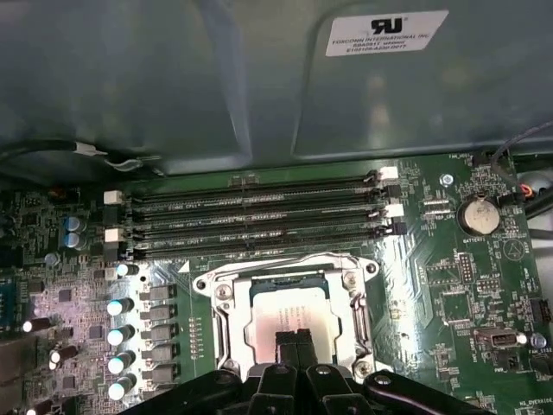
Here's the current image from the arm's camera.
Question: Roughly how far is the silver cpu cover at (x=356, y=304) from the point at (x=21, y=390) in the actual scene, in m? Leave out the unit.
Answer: 0.181

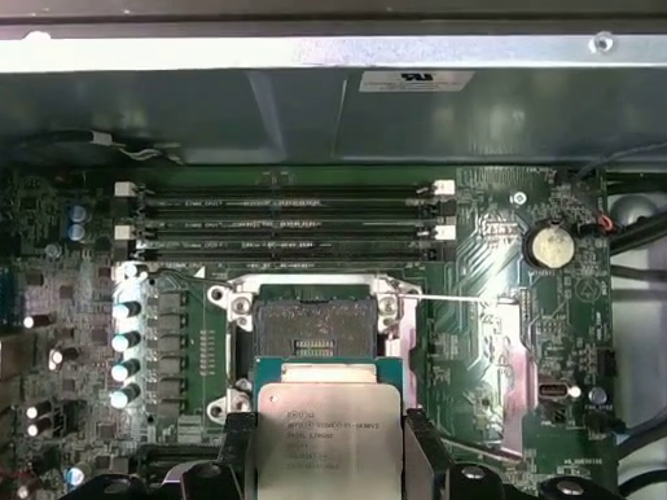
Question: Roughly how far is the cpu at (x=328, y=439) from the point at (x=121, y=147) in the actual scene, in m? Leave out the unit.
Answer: 0.148

